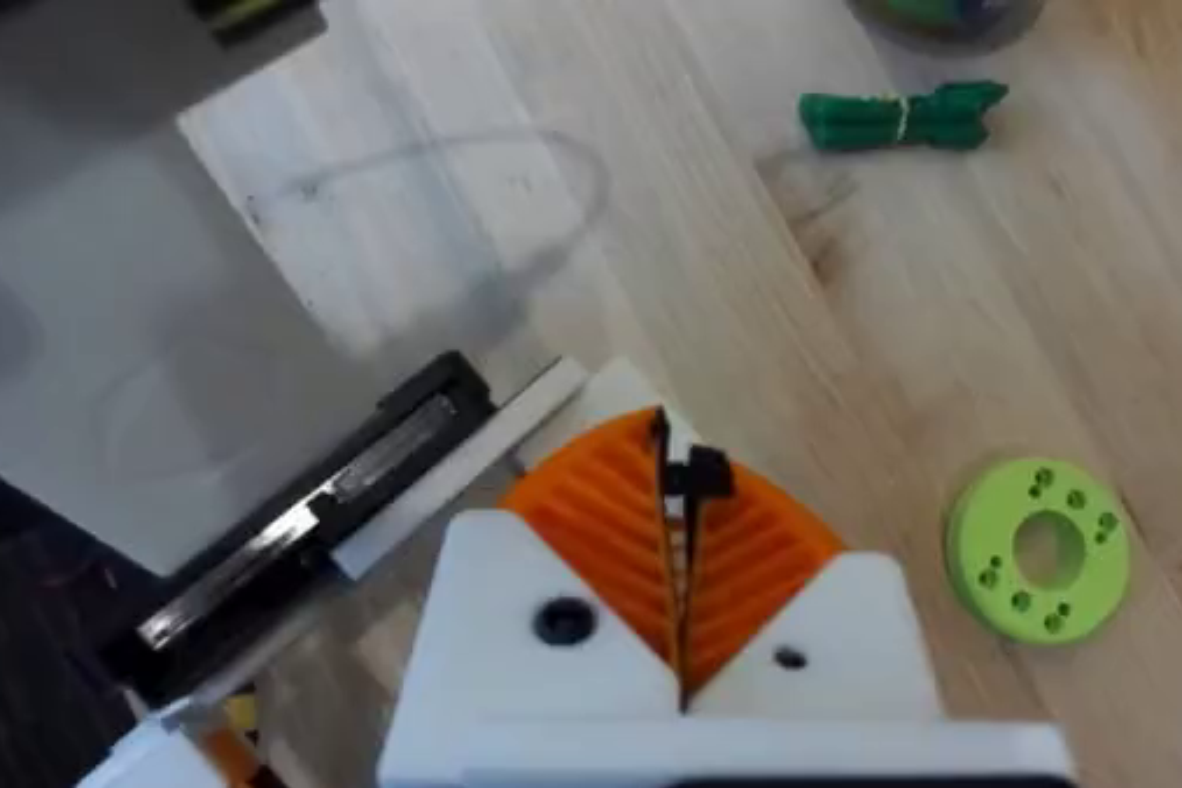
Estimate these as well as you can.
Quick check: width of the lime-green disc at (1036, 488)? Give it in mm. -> Around 91 millimeters, I'd say.
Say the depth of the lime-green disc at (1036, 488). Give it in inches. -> Estimated at 16.2 inches.
